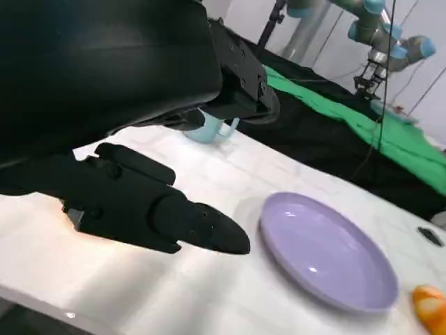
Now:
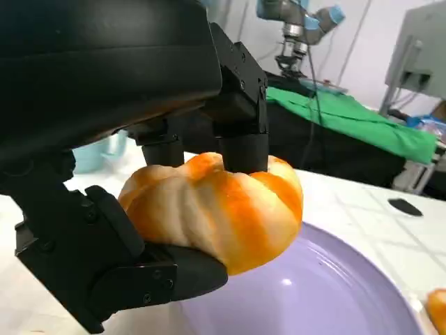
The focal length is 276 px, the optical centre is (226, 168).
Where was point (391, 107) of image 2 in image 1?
out of view
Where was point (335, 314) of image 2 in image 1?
[347, 272]
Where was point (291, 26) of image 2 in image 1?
[377, 53]
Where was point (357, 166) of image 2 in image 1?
[401, 194]
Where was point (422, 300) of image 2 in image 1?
[411, 290]
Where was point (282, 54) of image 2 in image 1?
[361, 76]
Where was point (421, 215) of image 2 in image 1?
[440, 245]
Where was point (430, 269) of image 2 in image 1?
[428, 278]
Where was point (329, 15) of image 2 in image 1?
[420, 49]
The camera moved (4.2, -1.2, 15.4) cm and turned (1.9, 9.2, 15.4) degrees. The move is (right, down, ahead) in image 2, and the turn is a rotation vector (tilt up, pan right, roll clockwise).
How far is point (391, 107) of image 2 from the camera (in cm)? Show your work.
Same point in image 1: out of view, so can't triangulate
Depth ≈ 123.2 cm
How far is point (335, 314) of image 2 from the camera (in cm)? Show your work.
Same point in image 1: (347, 272)
Lens distortion: small
With the camera's turn undone = (347, 272) rotated by (-1.9, -9.2, -15.4) degrees = (321, 247)
Parallax in y = 247 − 314 = -67 px
Pixels from centre = 247 − 168 = 79 px
Depth = (focal length × move down − pixels from centre × move ahead) ÷ parallax = (276 × (-1.2) − 79 × 15.4) ÷ (-67) = (-331.2 − 1216.6) ÷ (-67) = -1547.8 ÷ (-67) = 23.1 cm
